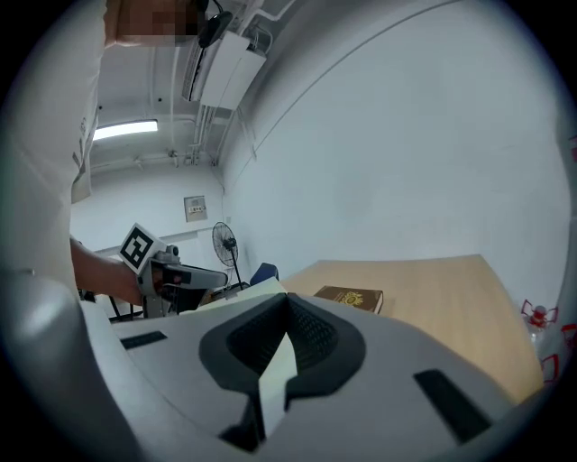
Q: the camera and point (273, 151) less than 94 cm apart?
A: no
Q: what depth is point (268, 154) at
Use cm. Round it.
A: Point (268, 154) sits about 141 cm away.
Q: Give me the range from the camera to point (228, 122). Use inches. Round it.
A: It's 73 in away.
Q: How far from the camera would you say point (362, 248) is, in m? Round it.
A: Roughly 0.78 m.
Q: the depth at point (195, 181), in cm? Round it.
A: Approximately 262 cm.
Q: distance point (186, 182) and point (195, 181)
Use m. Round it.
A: Approximately 0.20 m.
